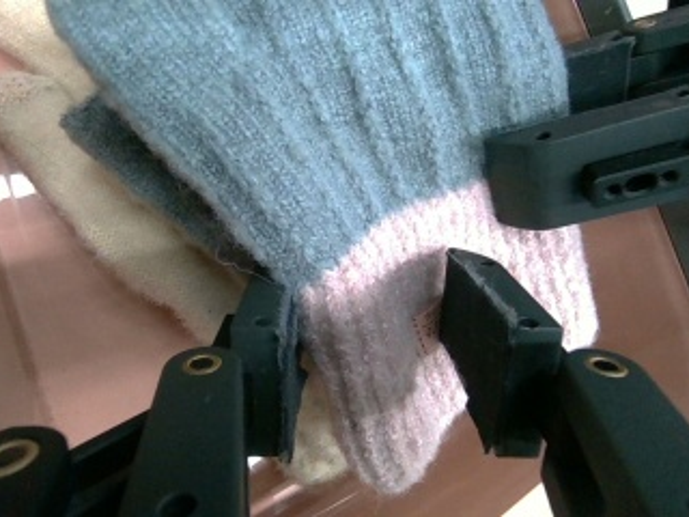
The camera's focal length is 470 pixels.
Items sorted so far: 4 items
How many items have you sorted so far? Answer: 4 items
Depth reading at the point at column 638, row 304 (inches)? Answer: ~6.4 inches
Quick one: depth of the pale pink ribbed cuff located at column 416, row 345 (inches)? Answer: ~3.8 inches
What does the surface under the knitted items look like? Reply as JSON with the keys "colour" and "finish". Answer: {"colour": "brownish pink", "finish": "shiny"}
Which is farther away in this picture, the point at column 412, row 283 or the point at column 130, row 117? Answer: the point at column 412, row 283
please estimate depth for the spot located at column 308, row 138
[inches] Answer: ~3.5 inches
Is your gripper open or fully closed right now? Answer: It's open
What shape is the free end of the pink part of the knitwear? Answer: It is a wide band with a rounded lower corner.
